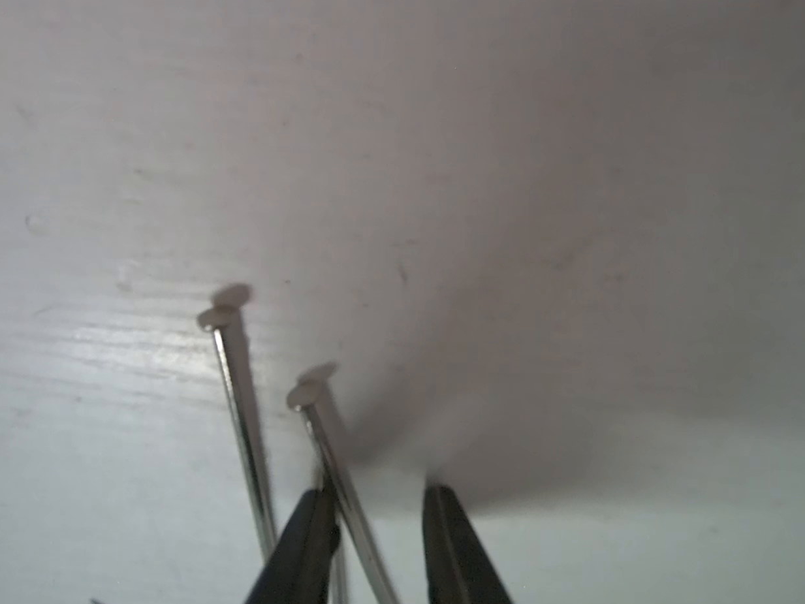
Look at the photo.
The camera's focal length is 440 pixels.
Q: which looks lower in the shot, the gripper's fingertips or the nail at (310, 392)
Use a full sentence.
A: In the shot, the gripper's fingertips appear lower than the nail at (310, 392).
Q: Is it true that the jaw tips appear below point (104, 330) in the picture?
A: Yes.
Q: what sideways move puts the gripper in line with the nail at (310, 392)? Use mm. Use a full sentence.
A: Lining my fingers up with the nail at (310, 392) takes a sideways move of 14 millimetres to the left.
